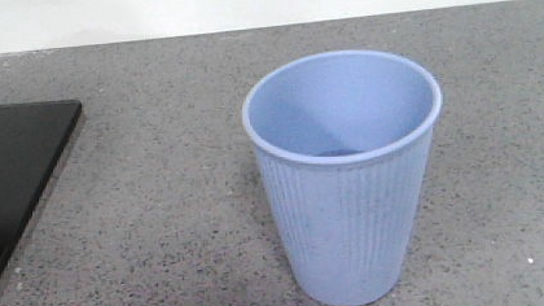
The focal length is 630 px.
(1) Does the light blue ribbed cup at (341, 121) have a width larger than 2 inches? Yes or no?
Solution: yes
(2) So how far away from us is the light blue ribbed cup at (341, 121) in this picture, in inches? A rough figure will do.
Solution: roughly 12 inches
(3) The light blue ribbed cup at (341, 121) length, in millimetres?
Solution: roughly 116 millimetres
